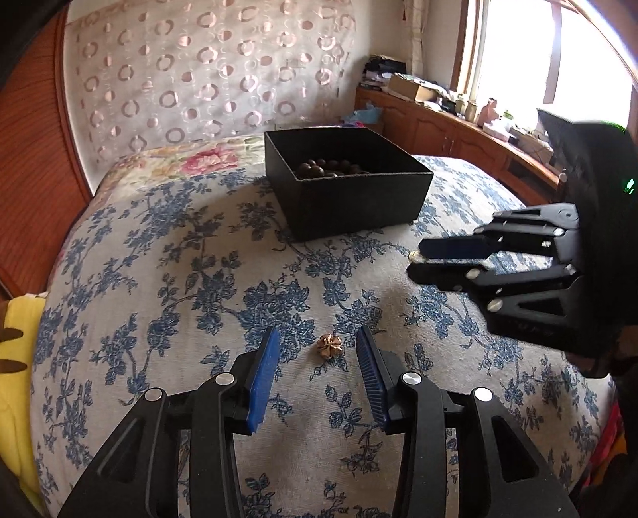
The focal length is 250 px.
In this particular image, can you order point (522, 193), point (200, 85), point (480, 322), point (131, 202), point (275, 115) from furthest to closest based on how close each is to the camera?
point (275, 115) → point (200, 85) → point (522, 193) → point (131, 202) → point (480, 322)

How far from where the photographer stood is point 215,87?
1.359 meters

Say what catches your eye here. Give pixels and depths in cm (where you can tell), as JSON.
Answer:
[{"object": "circle-patterned curtain", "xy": [207, 71]}, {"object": "blue-flowered bedspread", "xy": [179, 248], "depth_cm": 18.8}, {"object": "open black box", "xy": [351, 199], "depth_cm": 18.2}, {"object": "brown bead bracelet", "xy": [319, 166]}, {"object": "cluttered wooden cabinet", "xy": [438, 119], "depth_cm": 120.9}]

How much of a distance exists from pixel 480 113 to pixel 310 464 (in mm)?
1837

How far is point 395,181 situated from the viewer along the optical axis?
182mm

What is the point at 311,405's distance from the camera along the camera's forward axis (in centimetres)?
11.8

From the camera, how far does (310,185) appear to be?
0.524 feet

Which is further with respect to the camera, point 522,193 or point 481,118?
point 481,118

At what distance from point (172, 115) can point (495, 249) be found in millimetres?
2120

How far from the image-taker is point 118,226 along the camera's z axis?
0.675 feet

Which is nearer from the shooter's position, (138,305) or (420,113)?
(138,305)

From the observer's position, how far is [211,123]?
5.152 feet

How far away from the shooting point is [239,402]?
69mm

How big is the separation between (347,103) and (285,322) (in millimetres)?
2326

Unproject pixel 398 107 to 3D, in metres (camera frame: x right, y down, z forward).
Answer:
(0.595, -1.224, 1.468)

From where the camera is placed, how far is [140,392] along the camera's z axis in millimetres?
107

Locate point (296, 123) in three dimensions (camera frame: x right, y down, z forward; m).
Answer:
(-0.188, -1.283, 1.845)

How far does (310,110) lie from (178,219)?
81.24 inches
